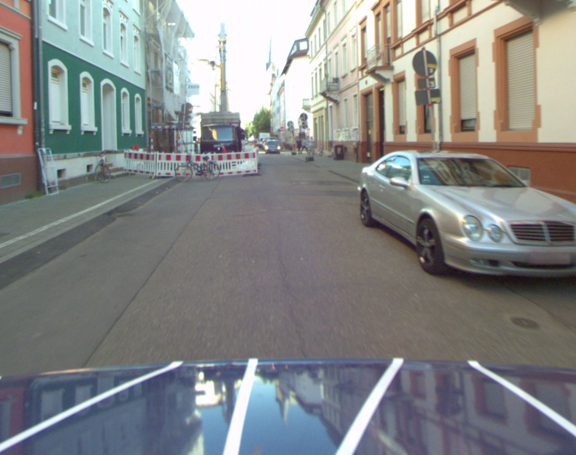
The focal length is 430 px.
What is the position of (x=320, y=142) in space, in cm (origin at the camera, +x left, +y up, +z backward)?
(-276, 782, -3856)

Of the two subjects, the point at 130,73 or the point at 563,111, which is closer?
the point at 563,111

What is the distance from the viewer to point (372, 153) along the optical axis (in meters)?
21.6

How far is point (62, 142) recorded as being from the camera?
488 inches

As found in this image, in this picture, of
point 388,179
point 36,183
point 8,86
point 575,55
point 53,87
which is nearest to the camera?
point 388,179

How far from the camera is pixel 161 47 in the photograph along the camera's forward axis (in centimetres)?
2126

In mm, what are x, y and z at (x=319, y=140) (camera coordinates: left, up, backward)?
(-2704, 8062, -38729)

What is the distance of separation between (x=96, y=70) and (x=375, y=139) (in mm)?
13193

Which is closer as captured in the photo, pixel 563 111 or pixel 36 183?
pixel 563 111

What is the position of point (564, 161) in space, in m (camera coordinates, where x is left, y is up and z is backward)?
(-5.30, 1.35, -8.66)

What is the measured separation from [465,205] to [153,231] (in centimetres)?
551

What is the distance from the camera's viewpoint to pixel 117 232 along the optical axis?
835 centimetres

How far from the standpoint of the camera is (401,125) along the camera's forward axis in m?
18.0

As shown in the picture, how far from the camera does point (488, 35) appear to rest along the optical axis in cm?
1065

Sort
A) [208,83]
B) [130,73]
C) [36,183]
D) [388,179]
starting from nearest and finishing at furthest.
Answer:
[388,179] → [36,183] → [130,73] → [208,83]

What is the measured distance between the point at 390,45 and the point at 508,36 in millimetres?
9330

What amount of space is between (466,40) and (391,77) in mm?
6162

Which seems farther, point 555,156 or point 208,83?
point 208,83

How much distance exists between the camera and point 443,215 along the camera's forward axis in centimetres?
499

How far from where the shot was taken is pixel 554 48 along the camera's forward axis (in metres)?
8.51

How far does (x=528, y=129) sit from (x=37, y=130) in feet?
40.4

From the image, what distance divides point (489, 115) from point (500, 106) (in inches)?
20.4

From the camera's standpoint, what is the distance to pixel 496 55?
10446 mm
